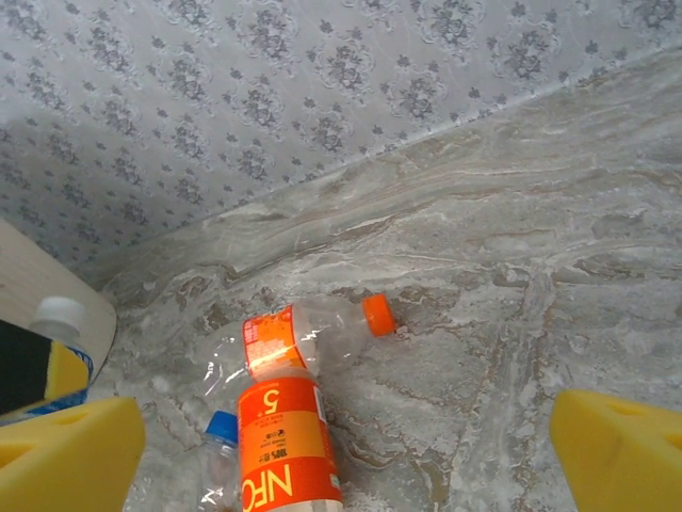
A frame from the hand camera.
Suppose the blue cap at [221, 427] gets towed away from the orange cap at [377, 308]. Which side of the blue cap at [221, 427] is at the back, left or right?
right
To shift a digital zoom from framing the blue cap at [221, 427] to framing the orange cap at [377, 308], which horizontal direction must the view pan in the image, left or right?
right
